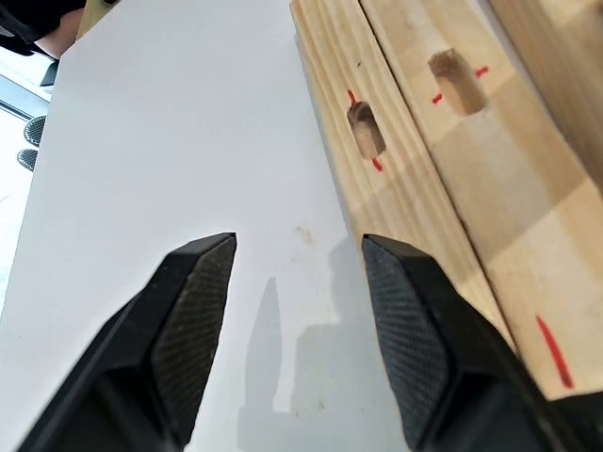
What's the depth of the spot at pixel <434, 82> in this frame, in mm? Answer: 126 mm
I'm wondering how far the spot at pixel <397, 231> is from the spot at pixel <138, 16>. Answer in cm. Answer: 38.3 cm
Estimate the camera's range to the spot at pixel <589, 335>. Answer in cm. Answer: 8.2 cm
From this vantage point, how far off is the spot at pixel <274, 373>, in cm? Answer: 13.0 cm
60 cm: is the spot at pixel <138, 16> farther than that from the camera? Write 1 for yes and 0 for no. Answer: 0
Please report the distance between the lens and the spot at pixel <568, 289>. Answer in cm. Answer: 8.8 cm
